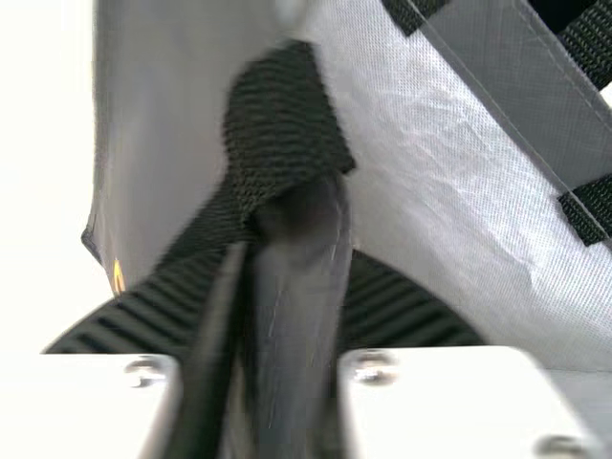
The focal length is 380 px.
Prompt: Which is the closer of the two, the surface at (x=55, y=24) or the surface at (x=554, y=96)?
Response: the surface at (x=554, y=96)

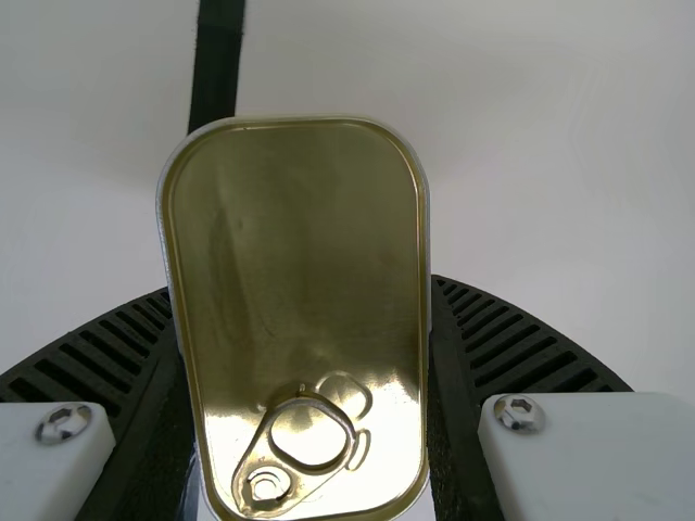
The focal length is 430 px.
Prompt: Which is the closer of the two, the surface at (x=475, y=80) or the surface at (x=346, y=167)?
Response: the surface at (x=346, y=167)

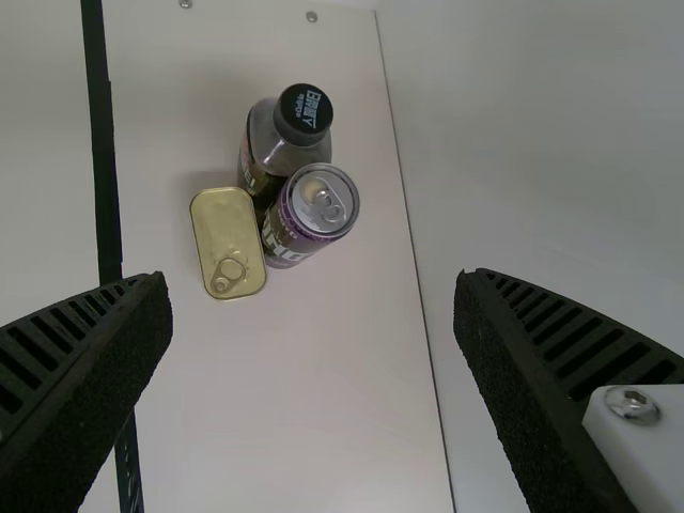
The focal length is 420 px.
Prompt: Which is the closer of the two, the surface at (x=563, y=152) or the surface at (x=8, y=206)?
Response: the surface at (x=563, y=152)

